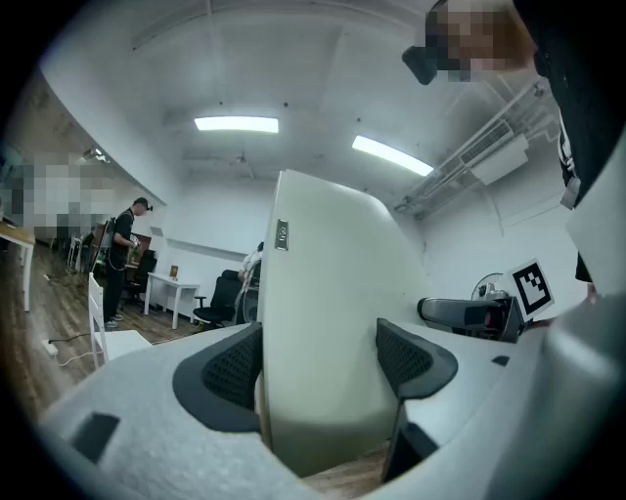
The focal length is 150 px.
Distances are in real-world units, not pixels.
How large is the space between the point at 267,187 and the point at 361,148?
6.432 ft

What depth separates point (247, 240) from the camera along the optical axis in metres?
2.512

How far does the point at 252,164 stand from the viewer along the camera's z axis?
2464 mm

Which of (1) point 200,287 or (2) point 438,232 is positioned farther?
(2) point 438,232

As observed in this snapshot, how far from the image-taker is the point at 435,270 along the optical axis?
2558mm

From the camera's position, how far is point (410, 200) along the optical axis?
2.442 metres

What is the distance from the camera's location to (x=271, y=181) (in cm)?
283.6

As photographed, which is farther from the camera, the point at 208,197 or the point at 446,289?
the point at 208,197

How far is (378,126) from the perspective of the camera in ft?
5.573

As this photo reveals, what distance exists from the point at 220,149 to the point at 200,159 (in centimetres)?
52.6

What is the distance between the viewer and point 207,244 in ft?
7.824

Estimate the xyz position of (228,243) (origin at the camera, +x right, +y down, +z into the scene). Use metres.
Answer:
(-1.600, -0.107, 2.449)

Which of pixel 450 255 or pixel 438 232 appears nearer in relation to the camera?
pixel 450 255

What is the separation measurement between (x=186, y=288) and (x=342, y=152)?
147.96 inches

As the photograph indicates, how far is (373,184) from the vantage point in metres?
2.785

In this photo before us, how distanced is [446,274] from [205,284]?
4.560 meters

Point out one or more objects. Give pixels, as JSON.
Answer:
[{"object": "panel", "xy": [327, 264]}]

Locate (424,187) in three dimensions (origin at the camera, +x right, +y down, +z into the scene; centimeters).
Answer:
(210.6, -123.2, 240.3)
